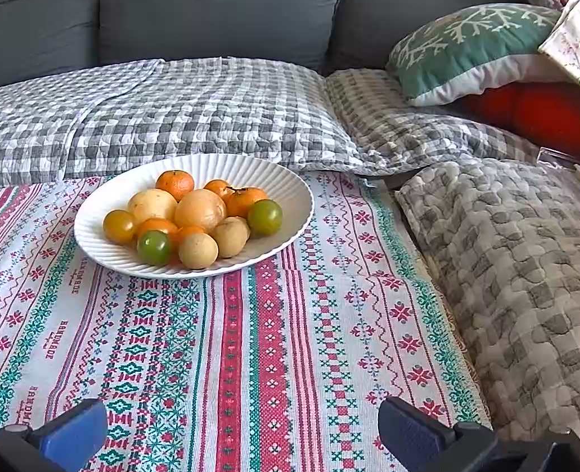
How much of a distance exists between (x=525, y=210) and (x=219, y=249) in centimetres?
26.9

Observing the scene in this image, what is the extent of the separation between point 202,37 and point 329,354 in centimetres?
82.5

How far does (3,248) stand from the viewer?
0.354 meters

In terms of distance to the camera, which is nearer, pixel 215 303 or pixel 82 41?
pixel 215 303

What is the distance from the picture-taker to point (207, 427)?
0.223 m

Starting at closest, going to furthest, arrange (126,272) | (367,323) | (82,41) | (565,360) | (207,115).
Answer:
(565,360), (126,272), (367,323), (207,115), (82,41)

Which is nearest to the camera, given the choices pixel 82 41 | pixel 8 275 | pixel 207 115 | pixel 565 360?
pixel 565 360

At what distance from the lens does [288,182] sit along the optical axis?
406 millimetres

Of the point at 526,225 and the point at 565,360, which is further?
the point at 526,225

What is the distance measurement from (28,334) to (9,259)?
108 millimetres

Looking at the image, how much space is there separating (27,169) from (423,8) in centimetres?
86.5

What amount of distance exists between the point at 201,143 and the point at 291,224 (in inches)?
7.77

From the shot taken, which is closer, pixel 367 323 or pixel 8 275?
pixel 367 323

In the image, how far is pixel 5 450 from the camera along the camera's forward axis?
0.202 feet

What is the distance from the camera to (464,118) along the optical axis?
1.733 feet

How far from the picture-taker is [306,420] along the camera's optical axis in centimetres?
22.9

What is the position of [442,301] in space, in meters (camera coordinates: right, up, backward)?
(0.123, -0.048, -0.319)

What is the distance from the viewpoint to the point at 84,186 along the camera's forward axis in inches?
18.30

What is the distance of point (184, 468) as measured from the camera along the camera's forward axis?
200mm

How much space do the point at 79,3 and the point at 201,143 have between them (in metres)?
0.751

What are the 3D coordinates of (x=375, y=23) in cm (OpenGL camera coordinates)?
(20.2, 48.5, -85.2)

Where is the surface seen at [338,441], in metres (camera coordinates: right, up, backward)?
(0.031, -0.117, -0.220)

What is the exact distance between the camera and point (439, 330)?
291 mm
